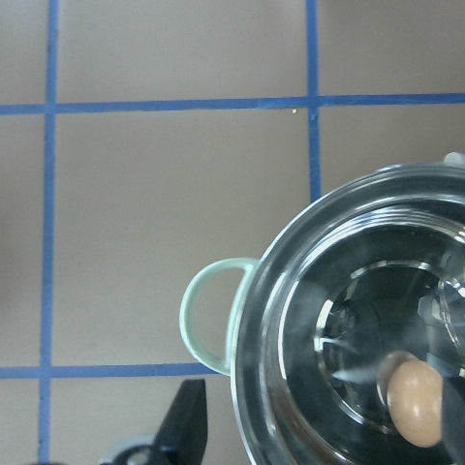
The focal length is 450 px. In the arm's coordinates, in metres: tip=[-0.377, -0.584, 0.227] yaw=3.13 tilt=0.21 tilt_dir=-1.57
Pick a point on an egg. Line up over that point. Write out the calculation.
Egg: at (415, 383)
Where the gripper would land: (305, 334)
Offset right in the image ≈ 0.074 m
Offset up in the image ≈ -0.029 m
Image right, in the arm's axes = (cos(yaw), sin(yaw)) = (cos(3.13), sin(3.13)) = (-1.000, 0.012)
Image up, in the arm's axes = (-sin(yaw), cos(yaw)) = (-0.012, -1.000)
Move = offset right * image right + offset up * image up = 0.074 * (-1.000, 0.012) + (-0.029) * (-0.012, -1.000) = (-0.074, 0.030) m
Target = tip + move = (-0.377, -0.584) + (-0.074, 0.030) = (-0.451, -0.554) m
Length of the move = sqrt((-0.074)^2 + 0.030^2) = 0.080 m
Lined up to begin with (within 0.02 m)? 0.080 >= 0.02, so no
